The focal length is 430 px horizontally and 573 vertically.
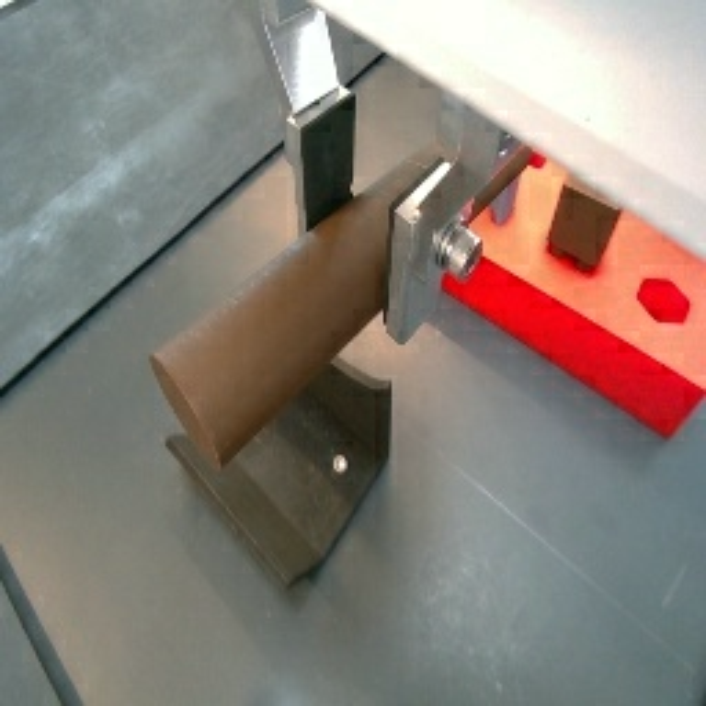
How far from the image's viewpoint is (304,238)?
12.9 cm

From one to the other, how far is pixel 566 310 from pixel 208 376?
0.292 m

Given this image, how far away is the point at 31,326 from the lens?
0.384 metres

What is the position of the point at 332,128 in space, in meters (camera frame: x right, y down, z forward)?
(-0.004, -0.051, 0.130)

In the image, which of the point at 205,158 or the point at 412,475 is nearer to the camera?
the point at 412,475

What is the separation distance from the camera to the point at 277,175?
0.489m

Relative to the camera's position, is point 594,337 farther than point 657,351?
Yes

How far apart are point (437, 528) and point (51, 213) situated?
39.7cm

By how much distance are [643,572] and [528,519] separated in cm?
7.2

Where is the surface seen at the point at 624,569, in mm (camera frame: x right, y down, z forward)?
(181, 106, 276)

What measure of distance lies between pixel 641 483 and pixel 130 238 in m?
0.466

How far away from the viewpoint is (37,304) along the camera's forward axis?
1.269 feet

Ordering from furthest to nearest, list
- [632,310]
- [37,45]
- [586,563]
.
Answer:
[37,45] > [632,310] > [586,563]

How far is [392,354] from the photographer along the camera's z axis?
36.6cm

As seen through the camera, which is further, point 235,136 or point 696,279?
point 235,136

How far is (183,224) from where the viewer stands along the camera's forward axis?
449 millimetres

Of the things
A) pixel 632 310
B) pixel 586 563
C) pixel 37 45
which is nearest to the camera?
pixel 586 563

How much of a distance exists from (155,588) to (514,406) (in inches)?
11.02

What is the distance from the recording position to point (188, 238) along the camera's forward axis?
452 millimetres

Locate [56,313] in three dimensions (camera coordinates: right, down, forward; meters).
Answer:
(-0.266, -0.027, 0.394)

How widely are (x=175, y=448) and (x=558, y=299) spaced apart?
0.944ft

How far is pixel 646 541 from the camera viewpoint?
0.927 ft

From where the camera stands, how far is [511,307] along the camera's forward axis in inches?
13.80
